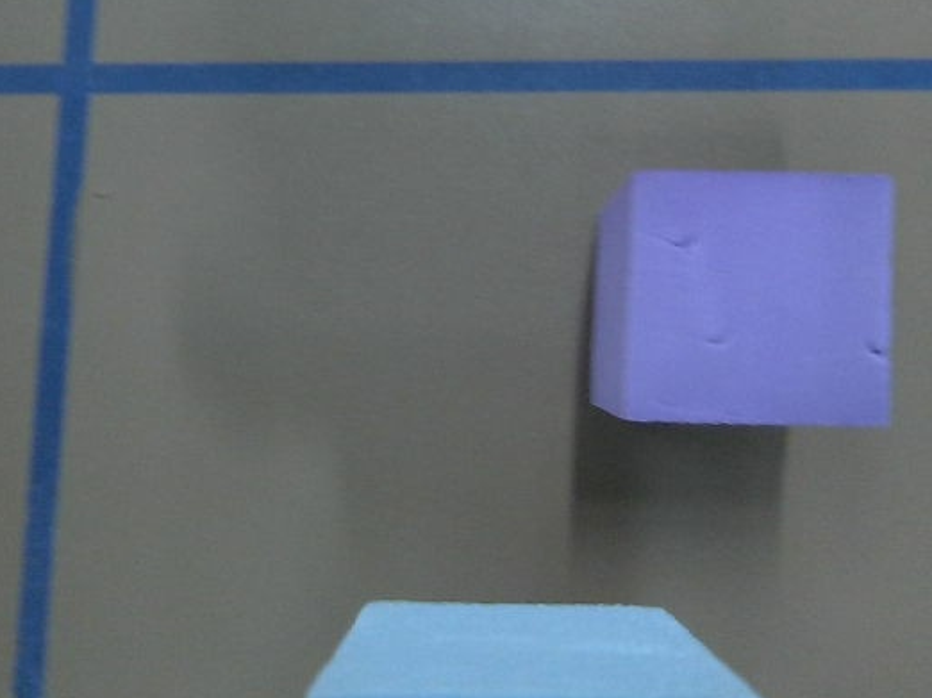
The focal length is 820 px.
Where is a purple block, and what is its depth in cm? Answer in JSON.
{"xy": [741, 304], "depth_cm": 19.2}
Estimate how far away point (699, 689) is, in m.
0.110
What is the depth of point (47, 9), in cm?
26.6
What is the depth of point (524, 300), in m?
0.254
